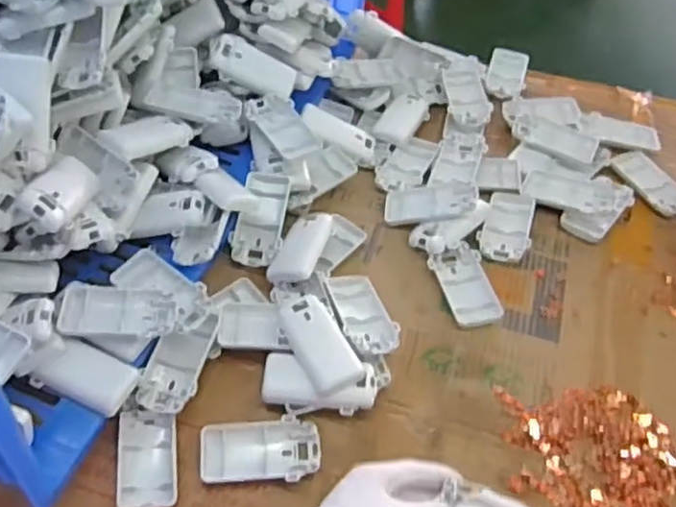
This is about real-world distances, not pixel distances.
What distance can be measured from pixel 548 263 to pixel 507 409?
17.1 centimetres

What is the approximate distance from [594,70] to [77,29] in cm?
172.3

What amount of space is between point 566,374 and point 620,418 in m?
0.055

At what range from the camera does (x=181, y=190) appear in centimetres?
66.0

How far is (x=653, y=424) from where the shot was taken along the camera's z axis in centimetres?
60.6

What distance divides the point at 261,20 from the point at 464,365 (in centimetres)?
41.3

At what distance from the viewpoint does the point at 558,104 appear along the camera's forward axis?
86.1 cm

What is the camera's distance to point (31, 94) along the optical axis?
1.802 feet

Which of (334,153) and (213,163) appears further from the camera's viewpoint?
(334,153)

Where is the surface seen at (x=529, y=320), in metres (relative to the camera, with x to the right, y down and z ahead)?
(0.177, 0.062, 0.670)

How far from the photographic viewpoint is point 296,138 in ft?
2.313

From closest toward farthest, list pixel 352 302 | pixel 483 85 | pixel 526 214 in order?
pixel 352 302 < pixel 526 214 < pixel 483 85

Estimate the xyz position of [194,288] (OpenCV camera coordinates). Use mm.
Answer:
(-126, 30, 613)

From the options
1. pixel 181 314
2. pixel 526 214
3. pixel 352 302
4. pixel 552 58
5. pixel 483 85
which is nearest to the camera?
pixel 181 314

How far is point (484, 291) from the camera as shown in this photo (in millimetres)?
667

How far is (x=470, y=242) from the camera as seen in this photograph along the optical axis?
0.716 meters

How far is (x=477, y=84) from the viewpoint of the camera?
0.863m

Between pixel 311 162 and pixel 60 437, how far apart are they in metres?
0.367

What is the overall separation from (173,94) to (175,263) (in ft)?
0.626

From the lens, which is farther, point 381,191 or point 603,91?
point 603,91

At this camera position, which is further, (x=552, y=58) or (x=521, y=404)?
(x=552, y=58)

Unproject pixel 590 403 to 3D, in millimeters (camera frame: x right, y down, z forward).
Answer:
(214, 128, 616)

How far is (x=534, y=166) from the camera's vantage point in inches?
31.14
